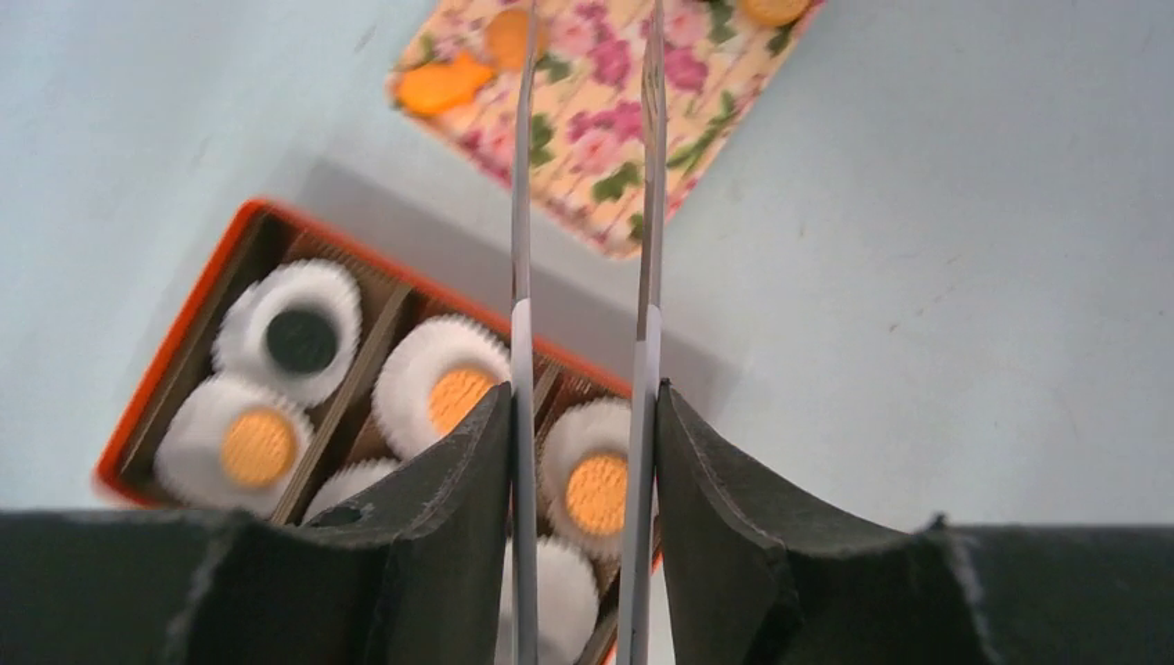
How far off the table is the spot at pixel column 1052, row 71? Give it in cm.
It's 0.0 cm up.

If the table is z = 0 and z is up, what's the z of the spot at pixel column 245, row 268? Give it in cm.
It's 3.4 cm up.

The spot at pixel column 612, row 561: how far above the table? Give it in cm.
It's 1.6 cm up.

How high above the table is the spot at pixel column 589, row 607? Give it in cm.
Its height is 1.6 cm.

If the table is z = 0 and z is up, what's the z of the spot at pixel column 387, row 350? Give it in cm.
Its height is 2.5 cm.

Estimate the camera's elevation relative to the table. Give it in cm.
The camera is at 40.0 cm.

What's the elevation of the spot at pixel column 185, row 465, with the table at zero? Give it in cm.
Its height is 1.9 cm.

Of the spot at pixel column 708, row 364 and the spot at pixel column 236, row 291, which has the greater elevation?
It's the spot at pixel column 236, row 291.

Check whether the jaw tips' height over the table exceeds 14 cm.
Yes.

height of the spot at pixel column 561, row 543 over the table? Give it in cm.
It's 1.8 cm up.

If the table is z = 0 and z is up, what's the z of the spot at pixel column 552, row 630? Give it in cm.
It's 1.5 cm up.

